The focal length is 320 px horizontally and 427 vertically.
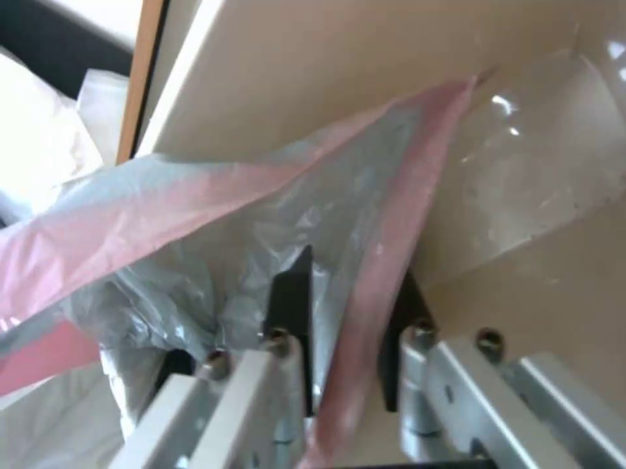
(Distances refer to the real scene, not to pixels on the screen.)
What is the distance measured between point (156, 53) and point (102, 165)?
37.7 centimetres

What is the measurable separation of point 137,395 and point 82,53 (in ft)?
2.293

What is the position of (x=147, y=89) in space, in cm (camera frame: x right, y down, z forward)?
(-15.8, -10.6, 30.3)

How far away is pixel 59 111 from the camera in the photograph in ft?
1.934

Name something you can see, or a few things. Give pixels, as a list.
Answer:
- pink strip (385,260)

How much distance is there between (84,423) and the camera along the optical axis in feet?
1.286

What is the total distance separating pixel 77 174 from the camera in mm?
547

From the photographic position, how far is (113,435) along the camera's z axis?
1.358 feet

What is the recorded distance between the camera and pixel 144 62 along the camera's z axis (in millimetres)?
272

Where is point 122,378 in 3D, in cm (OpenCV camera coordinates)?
(-10.1, 5.7, 16.8)

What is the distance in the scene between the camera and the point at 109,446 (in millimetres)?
404

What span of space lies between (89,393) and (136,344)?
0.315 meters

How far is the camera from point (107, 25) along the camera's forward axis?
2.074 feet

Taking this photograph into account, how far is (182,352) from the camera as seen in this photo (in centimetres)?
18.0

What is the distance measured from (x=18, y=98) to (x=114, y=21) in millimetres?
200
